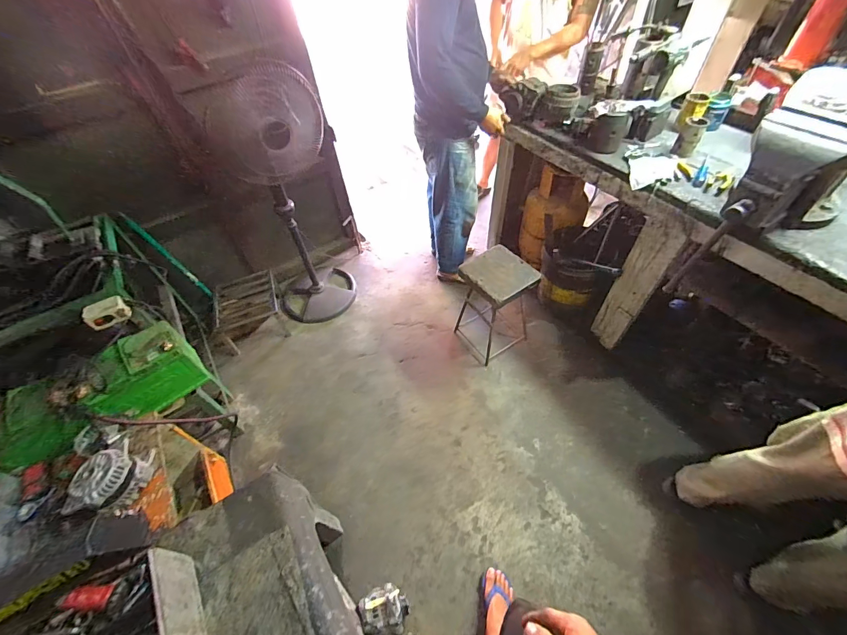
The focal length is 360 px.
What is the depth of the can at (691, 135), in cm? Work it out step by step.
Opposite edges: (701, 117), (679, 157)
True size ≈ 15.4 cm
Apparent size = sqrt((701 - 679)^2 + (157 - 117)^2) = 46 px
Depth = focal length * true size / apparent size = 360 * 15.4 / 46 = 120.5 cm
